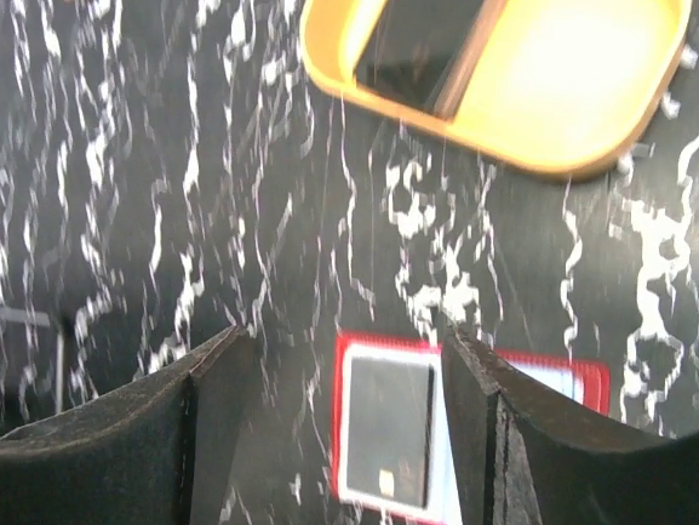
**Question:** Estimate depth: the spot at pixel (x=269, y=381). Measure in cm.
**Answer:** roughly 36.6 cm

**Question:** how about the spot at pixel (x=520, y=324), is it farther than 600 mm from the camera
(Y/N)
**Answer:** N

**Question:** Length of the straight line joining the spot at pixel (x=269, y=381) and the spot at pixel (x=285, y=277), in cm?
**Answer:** roughly 7.4 cm

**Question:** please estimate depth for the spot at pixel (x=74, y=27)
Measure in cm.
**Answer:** roughly 49.6 cm

